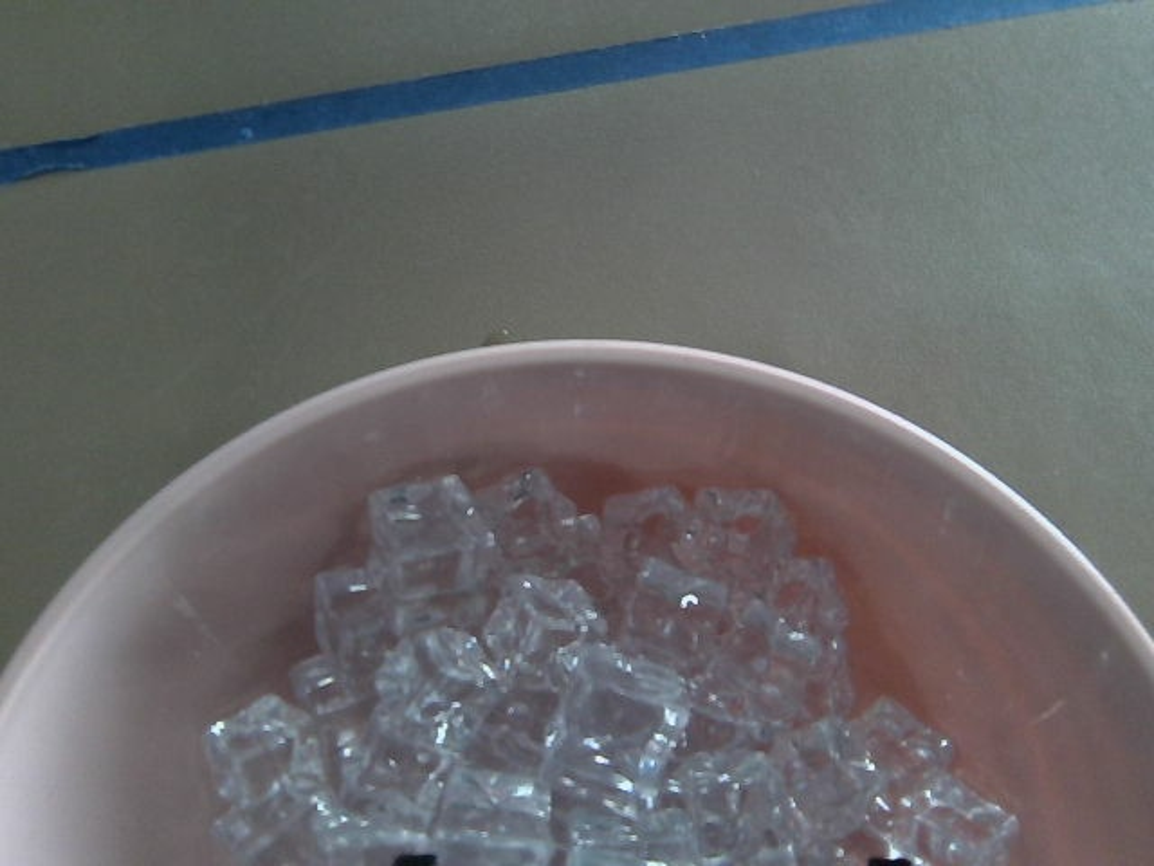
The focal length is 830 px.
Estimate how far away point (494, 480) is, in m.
0.179
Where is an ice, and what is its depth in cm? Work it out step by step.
Location: (435, 545)
Edges: (373, 548), (485, 528)
Size in pixels = √((485 - 373)² + (548 - 528)²) = 114 px
Actual size ≈ 2.4 cm
Distance = focal length · actual size / size in pixels = 830 · 2.4 / 114 = 17.5 cm
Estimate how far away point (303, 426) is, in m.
0.127
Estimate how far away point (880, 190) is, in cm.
22.9
